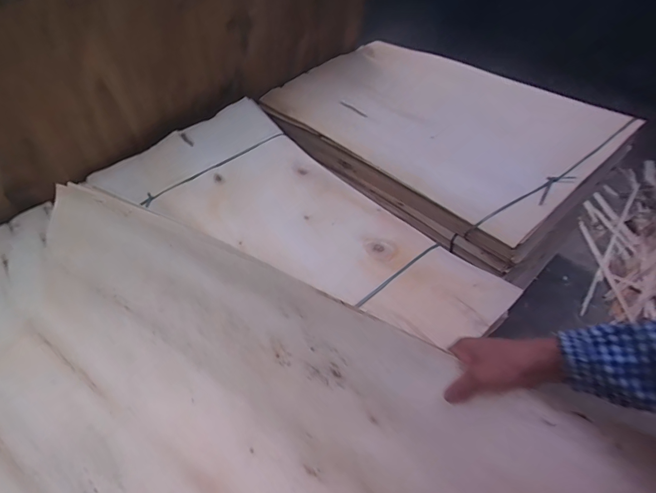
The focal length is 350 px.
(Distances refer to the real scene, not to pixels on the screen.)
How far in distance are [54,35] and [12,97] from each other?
21.9 cm

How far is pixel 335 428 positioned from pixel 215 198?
0.884 metres

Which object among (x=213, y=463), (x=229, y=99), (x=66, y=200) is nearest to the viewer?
(x=213, y=463)

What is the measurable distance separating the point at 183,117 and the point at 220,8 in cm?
39.8

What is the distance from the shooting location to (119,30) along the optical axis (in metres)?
1.024

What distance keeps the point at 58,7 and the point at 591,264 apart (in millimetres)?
2470

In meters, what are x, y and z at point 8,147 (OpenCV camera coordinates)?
(-0.990, -0.304, 1.027)

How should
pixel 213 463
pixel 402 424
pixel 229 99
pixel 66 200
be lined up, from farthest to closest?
pixel 229 99
pixel 66 200
pixel 213 463
pixel 402 424

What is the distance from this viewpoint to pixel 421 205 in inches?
48.00

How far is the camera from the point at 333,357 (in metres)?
0.558

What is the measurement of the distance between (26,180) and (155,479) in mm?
1070

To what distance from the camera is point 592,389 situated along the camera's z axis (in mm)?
398

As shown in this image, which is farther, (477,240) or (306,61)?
(306,61)

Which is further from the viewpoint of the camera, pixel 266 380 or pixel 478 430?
pixel 266 380

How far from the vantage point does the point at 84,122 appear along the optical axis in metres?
1.129

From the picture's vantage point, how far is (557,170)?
1.994m

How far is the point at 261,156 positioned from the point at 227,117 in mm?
233

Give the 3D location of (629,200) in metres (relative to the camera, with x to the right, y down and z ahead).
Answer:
(1.788, -0.272, 2.273)

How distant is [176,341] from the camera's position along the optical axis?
0.736 meters

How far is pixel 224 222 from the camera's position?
3.774 feet

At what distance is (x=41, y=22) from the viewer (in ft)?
2.948

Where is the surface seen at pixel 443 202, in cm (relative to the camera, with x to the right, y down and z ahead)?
(35.4, -13.4, 114.2)
